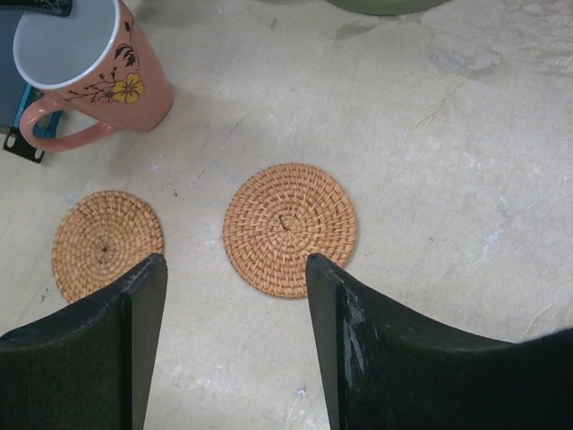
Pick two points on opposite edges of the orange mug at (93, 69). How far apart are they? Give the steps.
True span: about 8.7 cm
Opposite edges: (30, 84), (155, 55)
Span in pixels = sqrt((155 - 30)^2 + (84 - 55)^2) = 128 px
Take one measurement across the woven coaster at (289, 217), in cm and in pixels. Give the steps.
True span: about 9.9 cm
Opposite edges: (236, 270), (340, 186)
Span in pixels = sqrt((340 - 236)^2 + (270 - 186)^2) = 134 px
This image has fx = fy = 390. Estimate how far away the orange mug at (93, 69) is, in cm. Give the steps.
Distance = focal length * true span / span in pixels = 390 * 8.7 / 128 = 26.5 cm
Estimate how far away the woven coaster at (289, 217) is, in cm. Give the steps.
Distance = focal length * true span / span in pixels = 390 * 9.9 / 134 = 28.8 cm
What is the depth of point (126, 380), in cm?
9.7
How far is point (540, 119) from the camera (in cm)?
25.9
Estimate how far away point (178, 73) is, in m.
0.342
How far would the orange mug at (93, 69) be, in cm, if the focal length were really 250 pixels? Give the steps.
Distance = focal length * true span / span in pixels = 250 * 8.7 / 128 = 17.0 cm
